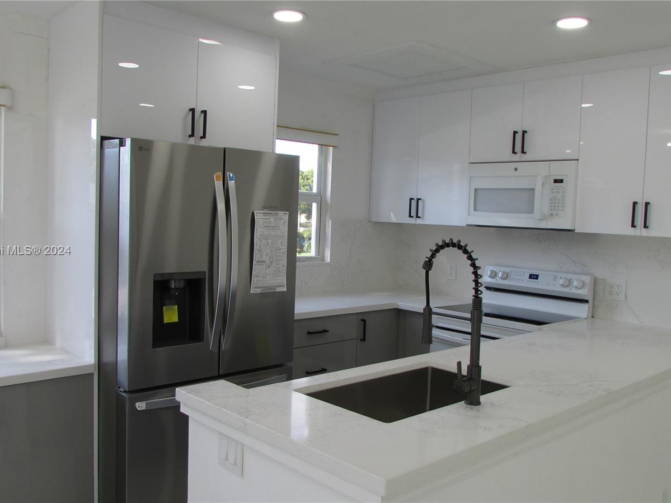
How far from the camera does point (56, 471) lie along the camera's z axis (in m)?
2.46

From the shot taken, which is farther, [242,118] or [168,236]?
[242,118]

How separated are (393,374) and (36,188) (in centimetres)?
194

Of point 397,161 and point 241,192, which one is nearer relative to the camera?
point 241,192

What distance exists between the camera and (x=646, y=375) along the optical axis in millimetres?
2157

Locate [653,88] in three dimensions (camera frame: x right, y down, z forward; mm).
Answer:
(1570, -807, 2992)

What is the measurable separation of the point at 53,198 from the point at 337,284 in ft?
6.44

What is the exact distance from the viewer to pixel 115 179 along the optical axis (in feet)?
7.95

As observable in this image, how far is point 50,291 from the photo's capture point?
2895 mm

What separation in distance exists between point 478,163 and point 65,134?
90.1 inches

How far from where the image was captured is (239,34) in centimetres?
295

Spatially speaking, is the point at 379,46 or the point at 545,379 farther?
the point at 379,46

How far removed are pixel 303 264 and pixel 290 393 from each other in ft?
7.32

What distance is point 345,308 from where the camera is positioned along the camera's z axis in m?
3.55

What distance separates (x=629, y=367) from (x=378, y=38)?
1861 millimetres

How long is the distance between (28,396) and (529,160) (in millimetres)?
2755

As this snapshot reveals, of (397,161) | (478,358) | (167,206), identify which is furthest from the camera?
(397,161)

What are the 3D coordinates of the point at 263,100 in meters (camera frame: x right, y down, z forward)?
(-0.36, -0.76, 3.06)

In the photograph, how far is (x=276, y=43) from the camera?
10.1 ft

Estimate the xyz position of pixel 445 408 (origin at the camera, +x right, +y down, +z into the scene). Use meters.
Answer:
(0.31, 0.44, 1.69)

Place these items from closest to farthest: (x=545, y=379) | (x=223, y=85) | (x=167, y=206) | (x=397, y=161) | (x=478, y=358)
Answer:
(x=478, y=358)
(x=545, y=379)
(x=167, y=206)
(x=223, y=85)
(x=397, y=161)

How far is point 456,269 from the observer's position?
4249 mm

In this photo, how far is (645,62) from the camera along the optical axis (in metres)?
3.02
